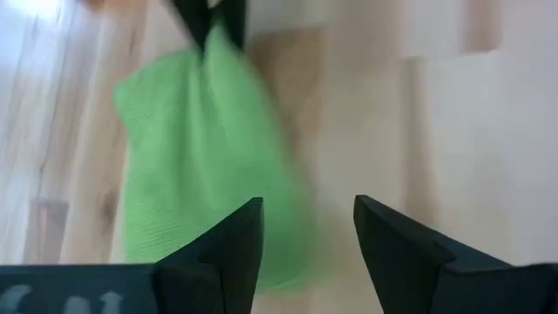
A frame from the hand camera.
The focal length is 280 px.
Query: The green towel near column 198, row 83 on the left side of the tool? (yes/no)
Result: Yes
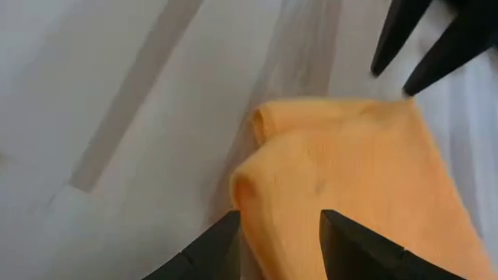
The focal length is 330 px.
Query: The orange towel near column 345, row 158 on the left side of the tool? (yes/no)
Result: No
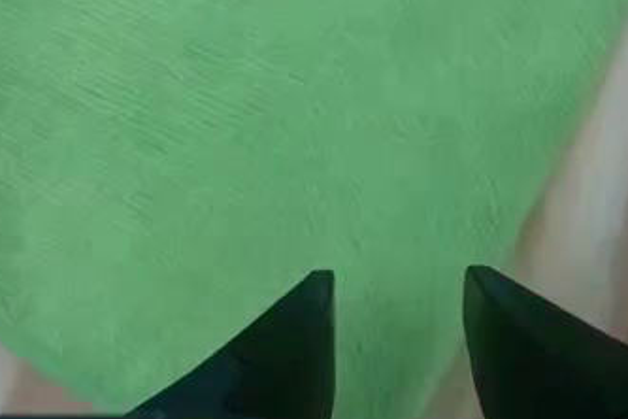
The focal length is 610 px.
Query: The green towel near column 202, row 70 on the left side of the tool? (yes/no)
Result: Yes
